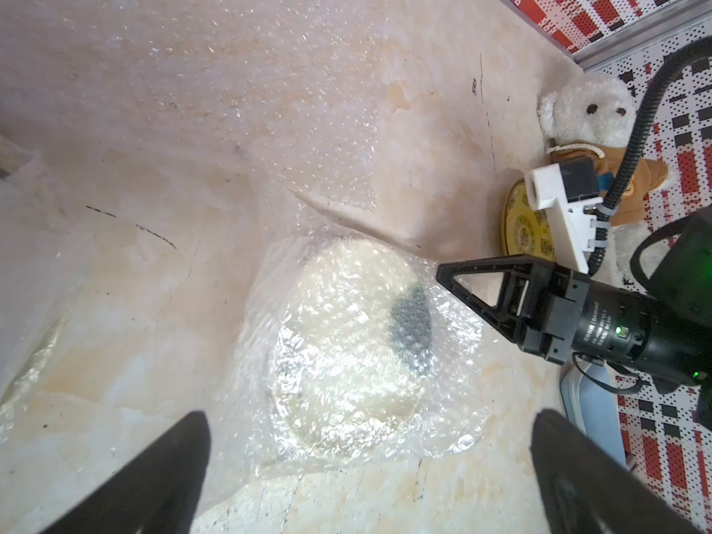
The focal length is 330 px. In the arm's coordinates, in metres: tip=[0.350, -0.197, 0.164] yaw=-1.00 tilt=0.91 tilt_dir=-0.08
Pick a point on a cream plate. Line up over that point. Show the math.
Cream plate: at (341, 338)
Going straight down, the gripper lands at: (225, 367)
Offset right in the picture ~ 0.087 m
Offset up in the picture ~ 0.014 m
Picture right, in the arm's axes = (cos(yaw), sin(yaw)) = (cos(-1.00), sin(-1.00)) = (0.540, -0.841)
Picture up, in the arm's axes = (-sin(yaw), cos(yaw)) = (0.841, 0.540)
Move = offset right * picture right + offset up * picture up = 0.087 * (0.540, -0.841) + 0.014 * (0.841, 0.540) = (0.059, -0.066) m
Target = tip + move = (0.350, -0.197) + (0.059, -0.066) = (0.409, -0.263) m
Distance to move = sqrt(0.059**2 + (-0.066)**2) = 0.089 m
Lined up already (within 0.02 m)? 0.089 >= 0.02, so no
